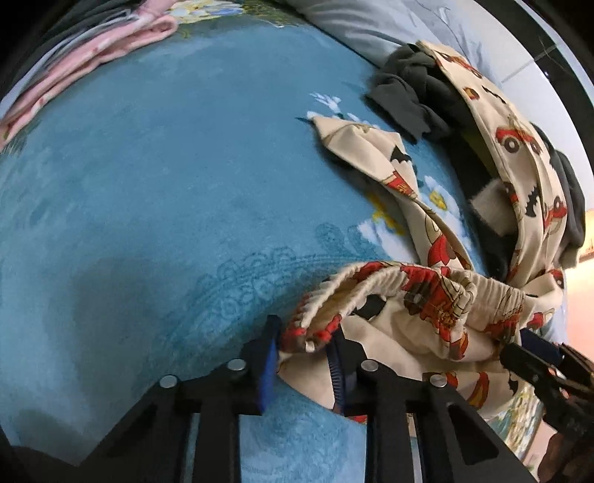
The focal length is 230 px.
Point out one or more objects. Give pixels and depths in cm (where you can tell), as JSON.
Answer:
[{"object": "grey-blue pillow", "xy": [364, 33]}, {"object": "blue flowered blanket", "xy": [167, 178], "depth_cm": 9.7}]

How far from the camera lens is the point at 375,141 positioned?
0.156 metres

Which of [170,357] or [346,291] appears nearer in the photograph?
[170,357]

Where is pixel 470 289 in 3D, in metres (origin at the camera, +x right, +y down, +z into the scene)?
(0.107, 0.018, 0.113)

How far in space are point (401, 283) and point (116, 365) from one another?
15.0cm

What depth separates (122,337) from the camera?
73 millimetres

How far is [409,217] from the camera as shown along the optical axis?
6.06 inches

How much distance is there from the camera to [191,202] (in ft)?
0.323

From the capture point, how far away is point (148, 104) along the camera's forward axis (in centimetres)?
10.0

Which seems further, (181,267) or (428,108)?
(428,108)

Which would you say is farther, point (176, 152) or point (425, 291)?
point (425, 291)

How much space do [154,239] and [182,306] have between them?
3.3 cm

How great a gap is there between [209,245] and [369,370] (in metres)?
0.083

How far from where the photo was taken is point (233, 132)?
0.117 meters

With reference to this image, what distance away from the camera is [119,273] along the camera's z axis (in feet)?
0.258

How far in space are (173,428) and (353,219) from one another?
134mm

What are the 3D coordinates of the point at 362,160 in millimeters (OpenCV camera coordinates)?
(44, -71, 146)

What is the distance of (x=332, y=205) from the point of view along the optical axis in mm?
129
